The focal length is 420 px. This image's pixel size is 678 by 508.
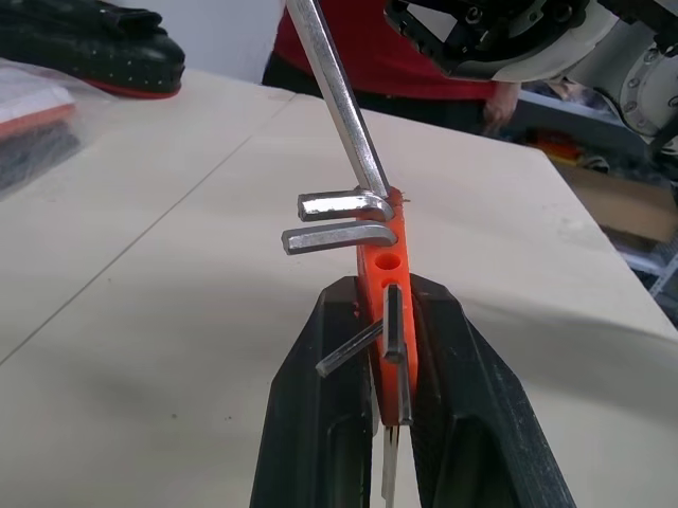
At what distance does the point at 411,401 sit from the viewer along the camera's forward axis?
0.067m

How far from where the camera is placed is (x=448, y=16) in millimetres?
130

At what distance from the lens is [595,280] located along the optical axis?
0.340 metres

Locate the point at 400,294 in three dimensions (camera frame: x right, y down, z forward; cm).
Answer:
(1.0, 0.6, 7.2)

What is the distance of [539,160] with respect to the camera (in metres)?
0.616

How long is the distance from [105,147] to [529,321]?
361mm

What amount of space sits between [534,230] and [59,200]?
39.4 centimetres

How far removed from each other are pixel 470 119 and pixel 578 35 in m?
0.659

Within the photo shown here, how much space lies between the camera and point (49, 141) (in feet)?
0.970

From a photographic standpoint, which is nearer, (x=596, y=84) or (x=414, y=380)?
(x=414, y=380)

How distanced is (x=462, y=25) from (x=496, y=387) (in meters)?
0.116

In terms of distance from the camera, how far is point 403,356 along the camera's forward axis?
6.6 centimetres

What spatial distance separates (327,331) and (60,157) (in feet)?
1.094

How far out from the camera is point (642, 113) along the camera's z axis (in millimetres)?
203

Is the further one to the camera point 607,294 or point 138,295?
point 607,294

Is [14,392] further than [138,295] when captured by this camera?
No

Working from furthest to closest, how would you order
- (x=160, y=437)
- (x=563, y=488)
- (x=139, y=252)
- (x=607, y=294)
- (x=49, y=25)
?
(x=49, y=25) > (x=607, y=294) > (x=139, y=252) > (x=160, y=437) > (x=563, y=488)

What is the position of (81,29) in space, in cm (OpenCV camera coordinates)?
(-25.8, -22.8, 40.7)

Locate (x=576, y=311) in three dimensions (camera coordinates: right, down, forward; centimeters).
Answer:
(16.9, 3.9, 29.5)

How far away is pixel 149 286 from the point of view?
231mm

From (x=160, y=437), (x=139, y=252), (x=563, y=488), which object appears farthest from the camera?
(x=139, y=252)

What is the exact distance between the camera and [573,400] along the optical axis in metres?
0.221

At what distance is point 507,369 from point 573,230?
0.410 meters
